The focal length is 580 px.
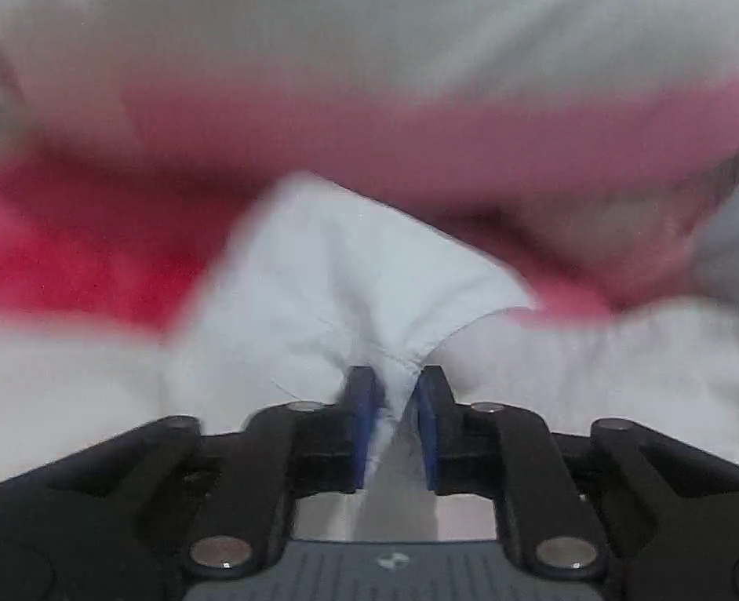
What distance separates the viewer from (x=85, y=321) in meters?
0.203

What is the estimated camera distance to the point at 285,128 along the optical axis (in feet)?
0.749

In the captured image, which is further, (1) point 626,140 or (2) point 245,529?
(1) point 626,140

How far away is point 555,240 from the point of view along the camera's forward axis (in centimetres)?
29.1

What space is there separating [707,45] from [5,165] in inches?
13.20

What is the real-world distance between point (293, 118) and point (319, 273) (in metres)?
0.076

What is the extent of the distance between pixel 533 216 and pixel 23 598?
28.2cm

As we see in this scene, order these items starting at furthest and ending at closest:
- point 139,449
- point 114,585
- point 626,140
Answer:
point 626,140 > point 139,449 > point 114,585

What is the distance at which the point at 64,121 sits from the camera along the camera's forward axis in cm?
24.2

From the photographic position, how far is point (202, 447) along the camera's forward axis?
0.087 m

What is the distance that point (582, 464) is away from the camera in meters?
0.084

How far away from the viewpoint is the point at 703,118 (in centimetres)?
22.5

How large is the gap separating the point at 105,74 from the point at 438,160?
14.5 cm

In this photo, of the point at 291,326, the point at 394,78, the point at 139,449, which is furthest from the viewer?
the point at 394,78

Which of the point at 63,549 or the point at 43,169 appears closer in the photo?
the point at 63,549

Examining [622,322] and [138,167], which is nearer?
[622,322]

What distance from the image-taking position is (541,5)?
0.187 meters

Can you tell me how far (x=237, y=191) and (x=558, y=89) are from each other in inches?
6.15

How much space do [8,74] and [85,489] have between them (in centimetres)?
23.1

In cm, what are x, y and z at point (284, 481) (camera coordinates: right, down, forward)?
(-1.1, 2.4, 7.5)

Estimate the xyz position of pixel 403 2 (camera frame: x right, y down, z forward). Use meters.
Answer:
(0.011, -0.101, 0.181)

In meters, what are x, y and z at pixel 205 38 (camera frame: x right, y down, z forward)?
(-0.058, -0.090, 0.185)

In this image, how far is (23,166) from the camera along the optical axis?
0.841 feet
